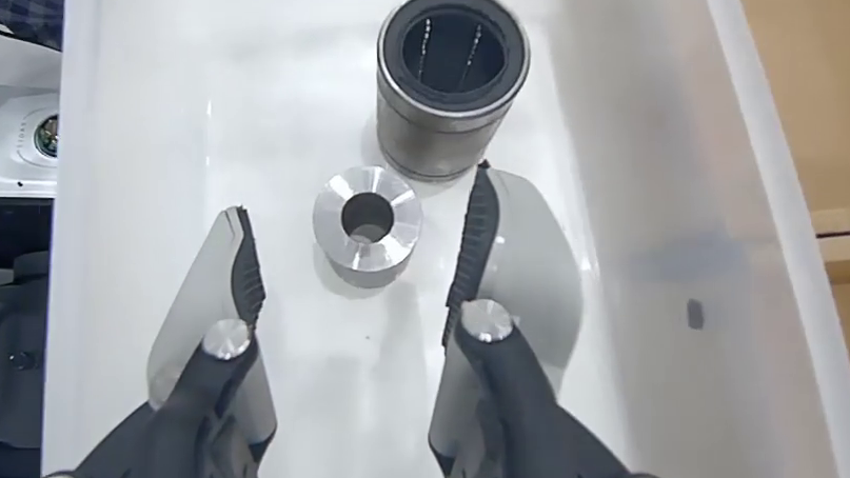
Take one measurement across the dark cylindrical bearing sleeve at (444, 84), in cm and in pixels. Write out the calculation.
Real span: about 4.8 cm
Edges: (377, 84), (522, 84)
Span in the image = 522 - 377 = 145 px
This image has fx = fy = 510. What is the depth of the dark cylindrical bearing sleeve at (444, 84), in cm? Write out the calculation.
Distance from the camera = focal length * real span / span in the image = 510 * 4.8 / 145 = 16.9 cm
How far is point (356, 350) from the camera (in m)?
0.21
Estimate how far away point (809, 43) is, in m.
0.24
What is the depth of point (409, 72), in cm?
16.5
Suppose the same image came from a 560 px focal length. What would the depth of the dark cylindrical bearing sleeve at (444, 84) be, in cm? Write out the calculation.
Distance from the camera = focal length * real span / span in the image = 560 * 4.8 / 145 = 18.5 cm
